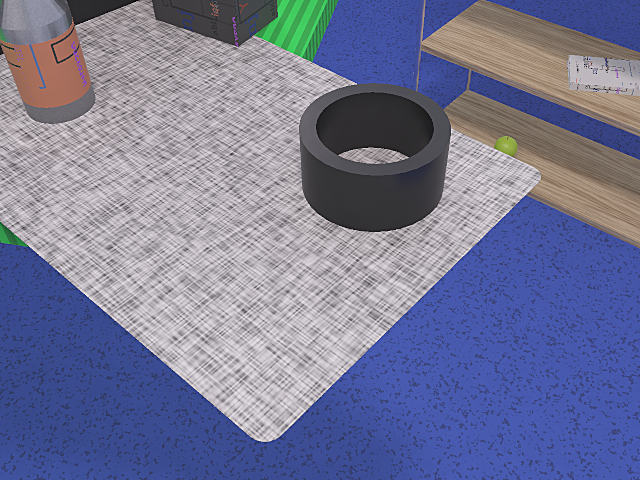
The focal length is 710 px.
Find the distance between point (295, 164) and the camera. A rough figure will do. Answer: 0.51 m
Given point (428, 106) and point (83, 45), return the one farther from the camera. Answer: Point (83, 45)
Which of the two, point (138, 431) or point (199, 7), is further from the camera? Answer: Point (138, 431)
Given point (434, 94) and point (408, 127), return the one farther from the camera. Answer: Point (434, 94)
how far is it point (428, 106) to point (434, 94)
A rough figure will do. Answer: 1.78 m
